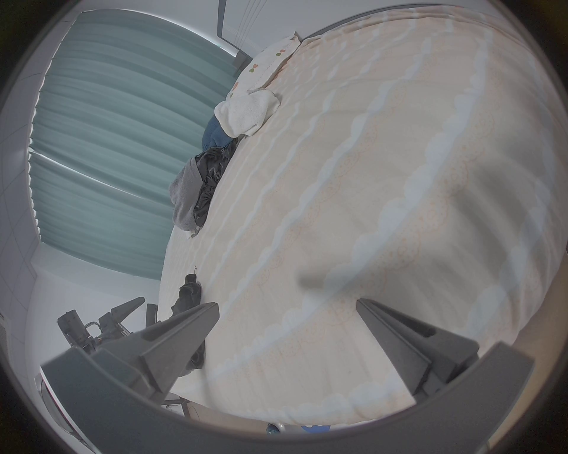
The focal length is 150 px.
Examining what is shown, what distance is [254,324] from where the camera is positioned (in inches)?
5.93

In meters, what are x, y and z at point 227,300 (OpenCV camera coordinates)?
(-0.083, 0.108, 0.206)

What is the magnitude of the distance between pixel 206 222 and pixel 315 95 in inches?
15.49

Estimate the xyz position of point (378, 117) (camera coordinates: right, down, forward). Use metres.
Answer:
(0.087, -0.100, 0.108)

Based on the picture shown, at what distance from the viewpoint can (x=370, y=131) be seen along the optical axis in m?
0.112

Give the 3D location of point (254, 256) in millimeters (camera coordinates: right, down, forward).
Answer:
(-35, 36, 185)

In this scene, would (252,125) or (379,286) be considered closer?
(379,286)

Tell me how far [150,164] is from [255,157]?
1.660 meters

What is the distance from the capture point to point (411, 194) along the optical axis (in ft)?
0.264

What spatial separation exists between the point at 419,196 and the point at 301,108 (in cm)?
23.1

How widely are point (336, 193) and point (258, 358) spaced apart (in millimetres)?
182

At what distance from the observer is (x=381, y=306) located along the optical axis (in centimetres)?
6.9

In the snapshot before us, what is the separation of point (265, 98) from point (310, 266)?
0.364 metres

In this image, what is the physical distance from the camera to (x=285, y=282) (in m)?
0.138

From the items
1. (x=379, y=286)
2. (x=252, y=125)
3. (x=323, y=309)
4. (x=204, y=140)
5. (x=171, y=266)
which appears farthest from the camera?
(x=171, y=266)

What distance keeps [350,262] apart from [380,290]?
2.8 centimetres

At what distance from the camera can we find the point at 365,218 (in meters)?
0.102

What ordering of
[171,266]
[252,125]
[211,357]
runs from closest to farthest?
1. [211,357]
2. [252,125]
3. [171,266]

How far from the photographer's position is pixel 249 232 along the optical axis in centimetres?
20.9

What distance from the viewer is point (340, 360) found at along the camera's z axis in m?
0.082

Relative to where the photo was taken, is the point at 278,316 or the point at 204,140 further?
the point at 204,140

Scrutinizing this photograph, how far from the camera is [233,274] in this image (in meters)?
0.212

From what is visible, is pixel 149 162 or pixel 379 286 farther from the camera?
pixel 149 162
